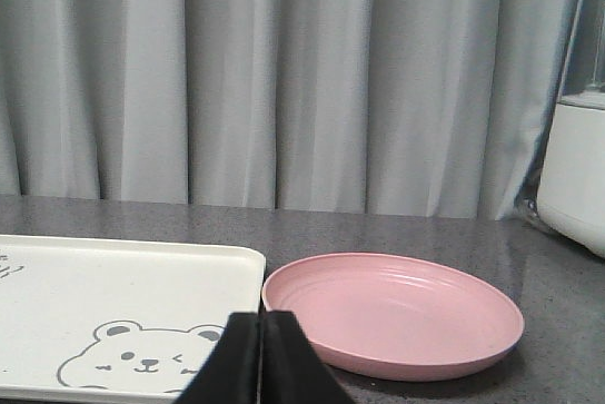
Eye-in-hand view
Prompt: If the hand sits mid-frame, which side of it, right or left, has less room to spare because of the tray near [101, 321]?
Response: Left

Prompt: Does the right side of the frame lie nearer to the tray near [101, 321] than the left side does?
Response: No

